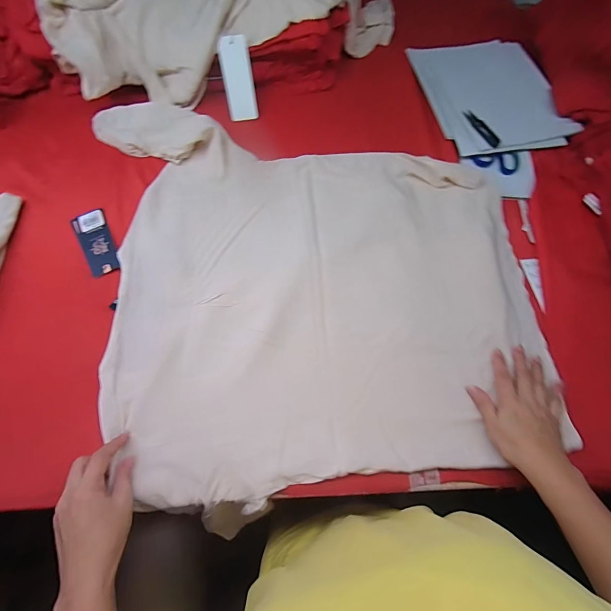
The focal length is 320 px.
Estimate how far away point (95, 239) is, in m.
0.486
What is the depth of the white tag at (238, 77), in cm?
55.5
